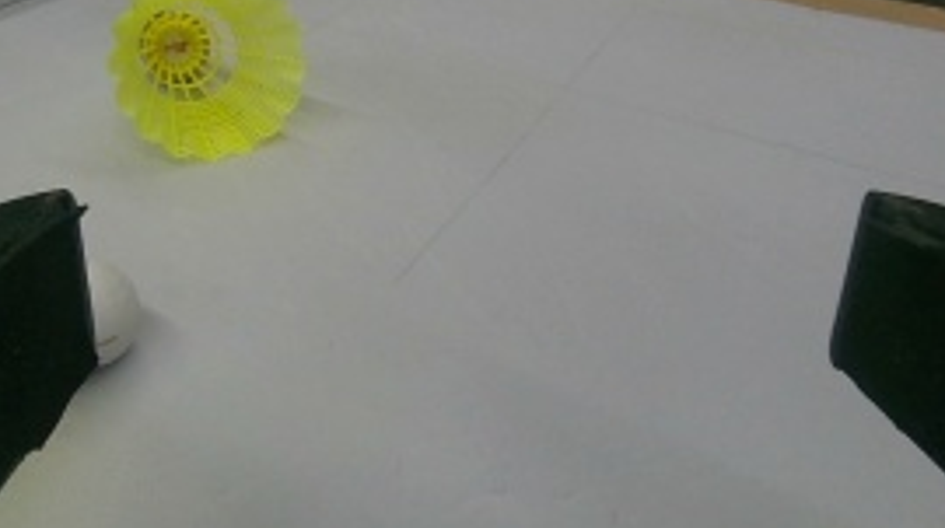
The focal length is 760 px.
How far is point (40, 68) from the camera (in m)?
0.31
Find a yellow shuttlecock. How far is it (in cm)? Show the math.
Position in the image: (204, 57)
Edge pixels: (110, 62), (302, 62)
Size in the image = 302 - 110 = 192 px
Real size: about 6.4 cm
Depth = focal length * real size / size in the image = 760 * 6.4 / 192 = 25.3 cm
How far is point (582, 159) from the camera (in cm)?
26.5
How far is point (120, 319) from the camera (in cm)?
17.8
